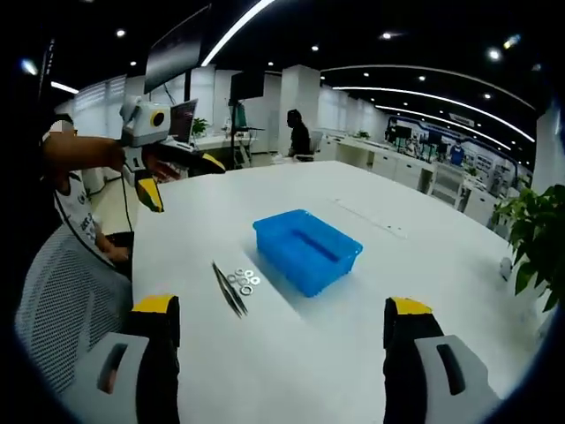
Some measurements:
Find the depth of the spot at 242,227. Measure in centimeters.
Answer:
41.9
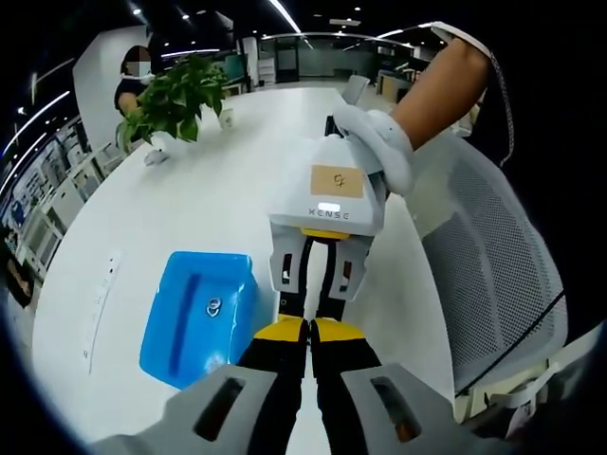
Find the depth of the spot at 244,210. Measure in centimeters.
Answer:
35.2
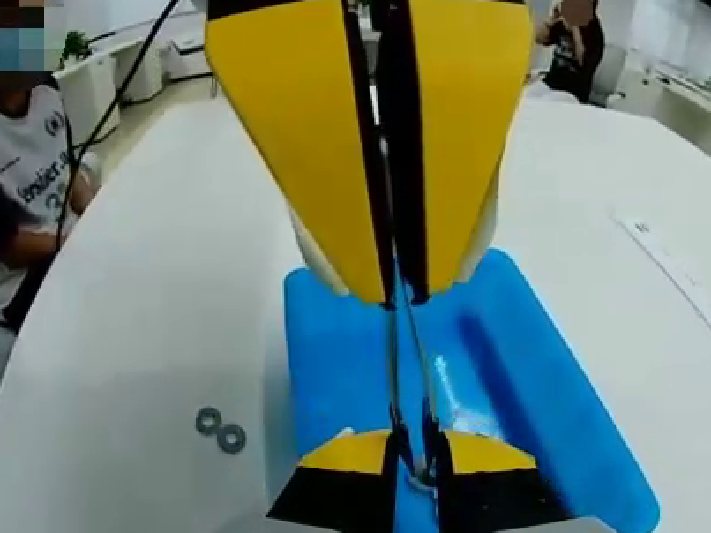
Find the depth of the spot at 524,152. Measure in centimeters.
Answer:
43.4
